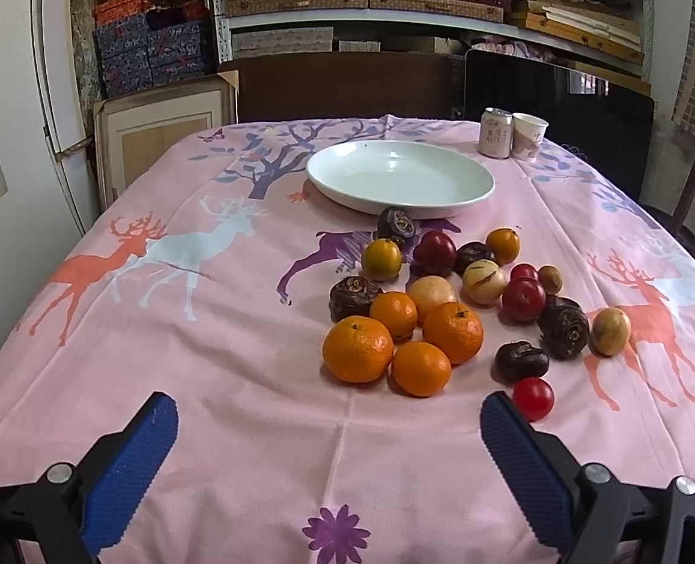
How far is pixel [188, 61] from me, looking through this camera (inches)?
48.7 in or so.

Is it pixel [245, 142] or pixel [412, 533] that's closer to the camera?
Looks like pixel [412, 533].

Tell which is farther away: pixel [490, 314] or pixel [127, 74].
Probably pixel [127, 74].

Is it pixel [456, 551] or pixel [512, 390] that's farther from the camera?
Pixel [512, 390], by depth.

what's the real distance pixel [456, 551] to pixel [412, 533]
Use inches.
About 1.0 in, straight-line.

